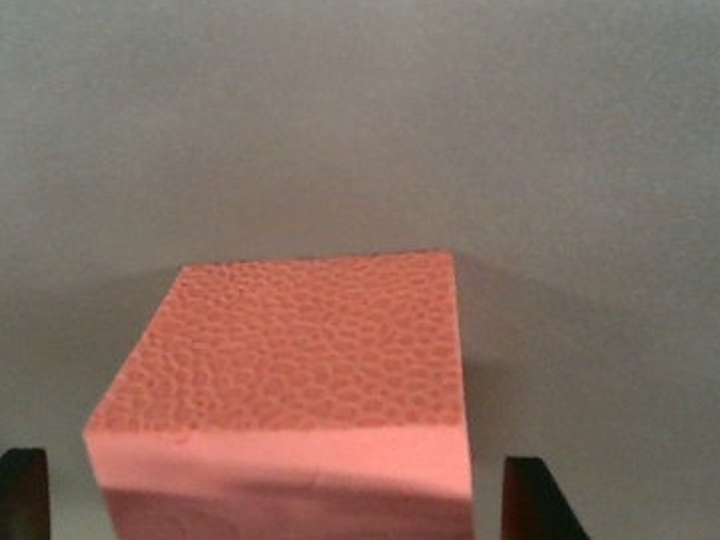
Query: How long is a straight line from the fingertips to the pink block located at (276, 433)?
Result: Around 5.8 cm
